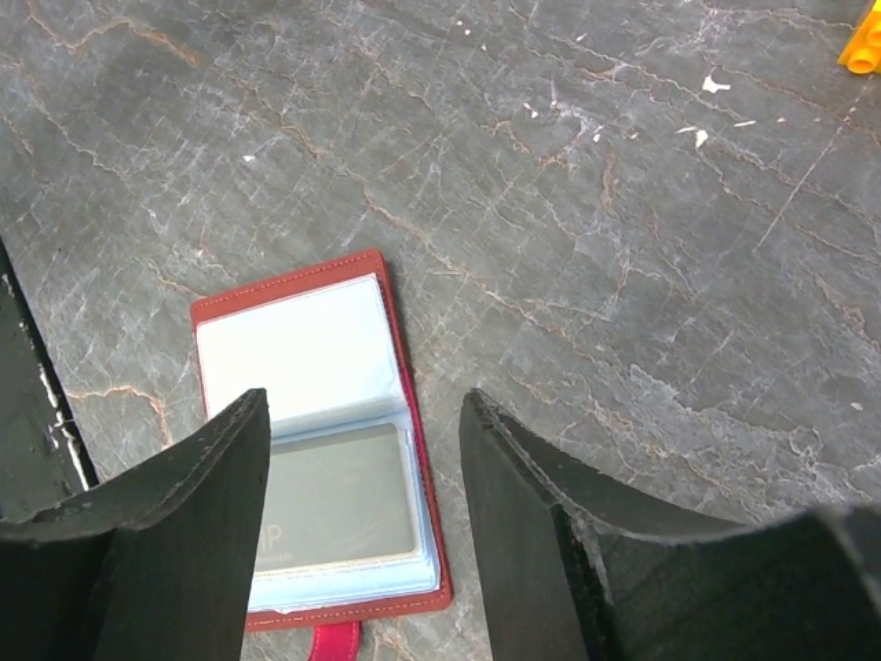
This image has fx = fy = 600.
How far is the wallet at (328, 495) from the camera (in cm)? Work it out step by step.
Actual size ≈ 15.9 cm
Opposite edges: (285, 275), (353, 619)
Size in the image = √((353 − 285)² + (619 − 275)²) = 351 px
Distance = focal length × actual size ÷ size in the image = 600 × 15.9 ÷ 351 = 27.2 cm
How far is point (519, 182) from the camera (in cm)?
27.4
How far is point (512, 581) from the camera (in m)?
0.095
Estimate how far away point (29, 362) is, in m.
0.344
